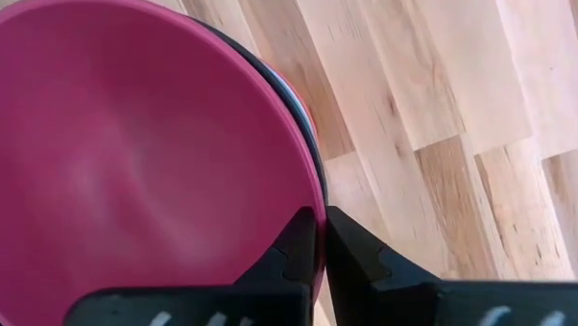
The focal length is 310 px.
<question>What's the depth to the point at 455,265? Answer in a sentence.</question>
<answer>Measured from the camera, the point at 455,265 is 28 centimetres away.</answer>
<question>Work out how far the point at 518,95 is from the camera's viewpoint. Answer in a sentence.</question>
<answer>Relative to the camera, the point at 518,95 sits at a depth of 24 centimetres.</answer>
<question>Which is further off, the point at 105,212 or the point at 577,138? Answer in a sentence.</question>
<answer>Comparing how far the point at 105,212 and the point at 577,138 are from the camera, the farther is the point at 577,138.</answer>
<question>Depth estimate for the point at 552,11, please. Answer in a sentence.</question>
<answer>The scene depth at the point at 552,11 is 23 centimetres.</answer>
